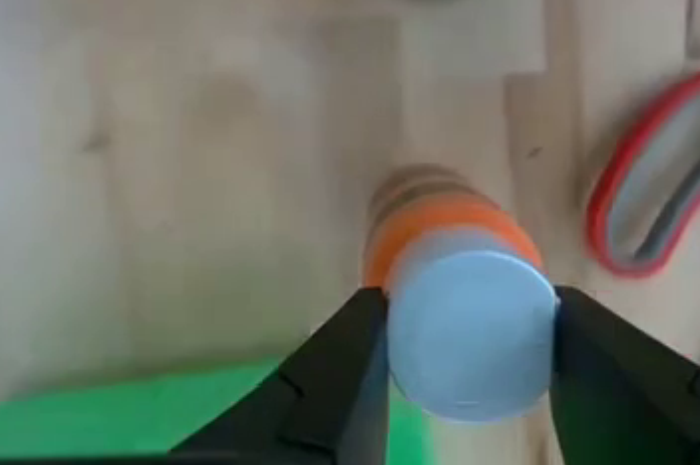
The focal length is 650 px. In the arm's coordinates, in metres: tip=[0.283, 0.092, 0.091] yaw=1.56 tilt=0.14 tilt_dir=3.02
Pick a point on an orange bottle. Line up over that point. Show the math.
Orange bottle: pixel (458, 307)
Going straight down, the gripper lands at: (478, 327)
Gap right in the image: about -0.005 m
Gap up in the image: about 0.009 m
Image right, in the arm's axes = (cos(yaw), sin(yaw)) = (cos(1.56), sin(1.56)) = (0.011, 1.000)
Image up, in the arm's axes = (-sin(yaw), cos(yaw)) = (-1.000, 0.011)
Move = gap right * image right + gap up * image up = -0.005 * (0.011, 1.000) + 0.009 * (-1.000, 0.011) = (-0.009, -0.005) m
New position = tip + move = (0.283, 0.092) + (-0.009, -0.005) = (0.274, 0.087) m
Distance to move = sqrt((-0.009)^2 + (-0.005)^2) = 0.010 m
Lined up already (within 0.02 m)? 0.010 < 0.02, so yes
